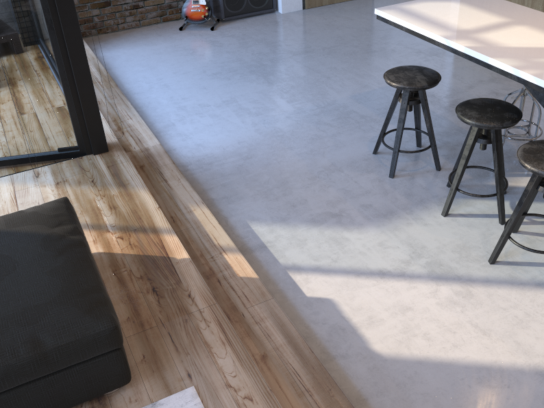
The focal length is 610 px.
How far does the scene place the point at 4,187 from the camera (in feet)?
12.2

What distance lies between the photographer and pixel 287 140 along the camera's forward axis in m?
4.44

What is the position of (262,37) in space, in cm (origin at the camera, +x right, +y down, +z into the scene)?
(-10, -175, 636)

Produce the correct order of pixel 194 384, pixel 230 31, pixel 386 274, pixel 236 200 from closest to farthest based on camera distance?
pixel 194 384 → pixel 386 274 → pixel 236 200 → pixel 230 31

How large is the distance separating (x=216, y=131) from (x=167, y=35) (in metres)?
2.43

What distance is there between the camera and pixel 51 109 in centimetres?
383

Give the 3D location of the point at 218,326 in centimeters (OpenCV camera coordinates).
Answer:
(-23, 53, 266)

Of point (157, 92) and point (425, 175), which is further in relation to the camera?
point (157, 92)

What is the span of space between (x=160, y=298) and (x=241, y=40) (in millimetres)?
4111

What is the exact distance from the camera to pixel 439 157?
412 centimetres

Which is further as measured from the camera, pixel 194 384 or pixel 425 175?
pixel 425 175

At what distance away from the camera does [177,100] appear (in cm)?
513

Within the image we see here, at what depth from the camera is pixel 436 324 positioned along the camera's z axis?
2.86 m

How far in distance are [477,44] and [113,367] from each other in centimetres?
254

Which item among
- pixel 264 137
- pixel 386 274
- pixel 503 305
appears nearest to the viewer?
pixel 503 305

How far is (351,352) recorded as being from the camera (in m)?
2.75

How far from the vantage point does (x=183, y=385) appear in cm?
241

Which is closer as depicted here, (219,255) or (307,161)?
(219,255)

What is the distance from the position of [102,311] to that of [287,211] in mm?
1629

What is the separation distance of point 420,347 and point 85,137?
247 centimetres

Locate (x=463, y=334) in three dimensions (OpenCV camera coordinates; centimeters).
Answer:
(89, 60, 280)

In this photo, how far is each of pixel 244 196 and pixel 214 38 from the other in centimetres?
308

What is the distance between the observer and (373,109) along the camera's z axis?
15.7 feet
